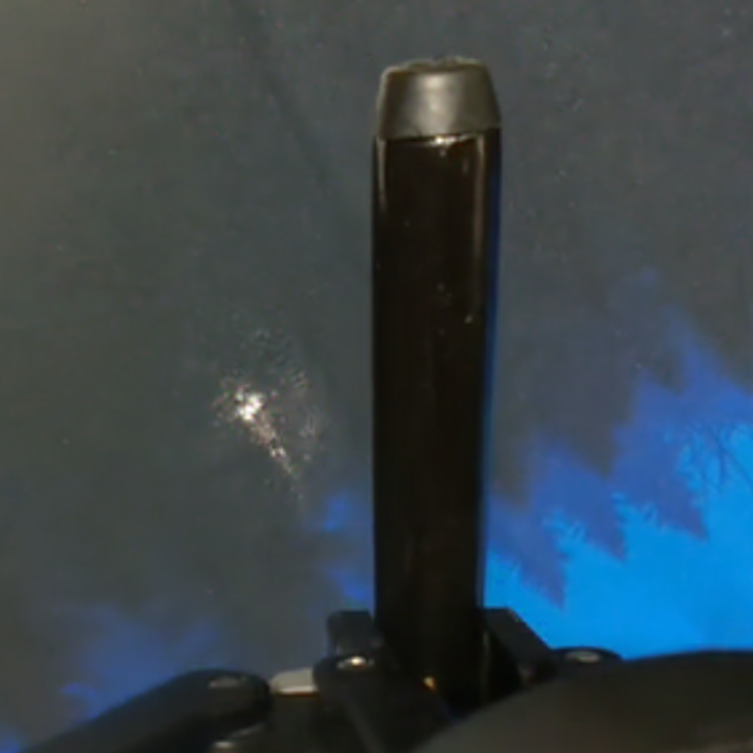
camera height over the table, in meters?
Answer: The camera is 0.400m above the table.
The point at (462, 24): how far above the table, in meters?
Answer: Relative to the table, the height of the point at (462, 24) is 0.000m.
